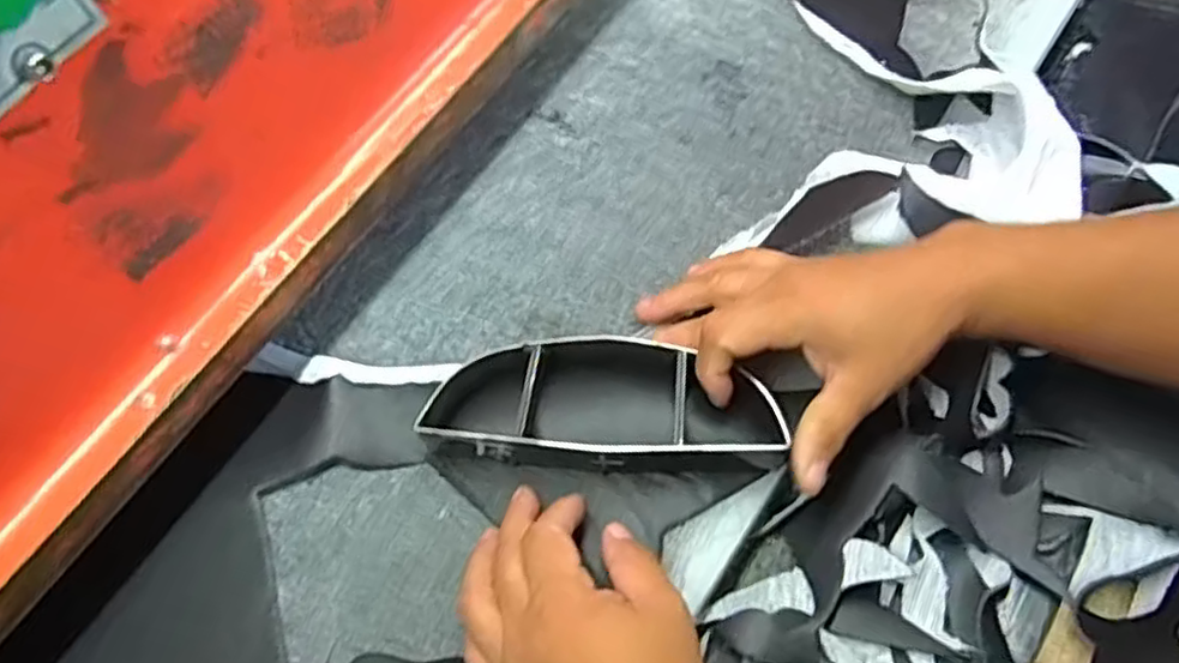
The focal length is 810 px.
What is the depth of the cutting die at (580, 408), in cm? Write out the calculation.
Opposite edges: (419, 413), (790, 432)
Actual span: about 19.0 cm
Span in the image = sqrt((790 - 419)^2 + (432 - 413)^2) = 371 px
Depth = focal length * actual span / span in the image = 810 * 19.0 / 371 = 41.5 cm
